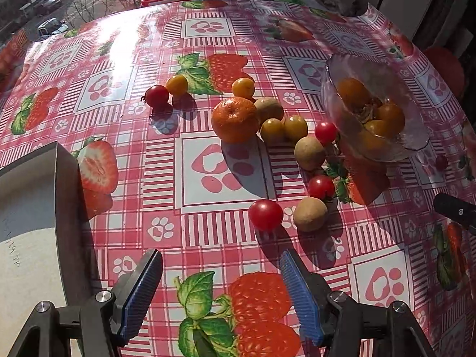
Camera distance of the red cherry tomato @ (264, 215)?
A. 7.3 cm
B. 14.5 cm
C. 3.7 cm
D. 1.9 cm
B. 14.5 cm
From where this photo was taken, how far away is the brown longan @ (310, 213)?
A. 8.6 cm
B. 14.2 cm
B. 14.2 cm
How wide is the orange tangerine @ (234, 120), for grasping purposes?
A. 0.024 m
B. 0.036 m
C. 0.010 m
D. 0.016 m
B. 0.036 m
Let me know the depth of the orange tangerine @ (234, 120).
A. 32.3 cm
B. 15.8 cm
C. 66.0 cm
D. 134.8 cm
B. 15.8 cm
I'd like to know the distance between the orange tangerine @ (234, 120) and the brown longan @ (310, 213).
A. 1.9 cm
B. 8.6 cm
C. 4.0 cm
B. 8.6 cm
